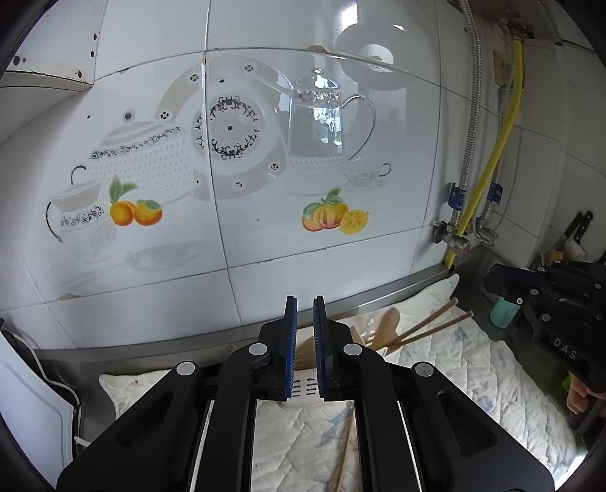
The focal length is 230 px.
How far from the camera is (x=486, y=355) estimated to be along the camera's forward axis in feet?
1.136

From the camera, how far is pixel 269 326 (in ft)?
0.320

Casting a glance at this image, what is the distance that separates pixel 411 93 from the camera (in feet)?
0.816

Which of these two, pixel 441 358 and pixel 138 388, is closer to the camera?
pixel 138 388

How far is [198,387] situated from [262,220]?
8.57 inches

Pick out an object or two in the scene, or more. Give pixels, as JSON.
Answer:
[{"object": "cable", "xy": [55, 383]}]

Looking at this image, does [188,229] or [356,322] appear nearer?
[188,229]

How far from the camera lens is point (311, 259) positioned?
0.320m

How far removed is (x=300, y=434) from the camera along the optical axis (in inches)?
10.66

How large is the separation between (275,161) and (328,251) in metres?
0.148

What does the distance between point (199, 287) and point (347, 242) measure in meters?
0.211

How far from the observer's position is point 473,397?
10.89 inches

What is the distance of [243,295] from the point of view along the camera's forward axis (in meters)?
0.308

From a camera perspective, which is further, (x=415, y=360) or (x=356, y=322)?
(x=415, y=360)

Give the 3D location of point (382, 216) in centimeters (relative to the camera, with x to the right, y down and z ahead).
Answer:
(11.5, -4.2, 33.3)

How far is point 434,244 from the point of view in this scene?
42.6 cm

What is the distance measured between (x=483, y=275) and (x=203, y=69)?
2.486 ft

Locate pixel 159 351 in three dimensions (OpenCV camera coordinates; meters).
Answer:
(-0.218, 0.159, 0.274)
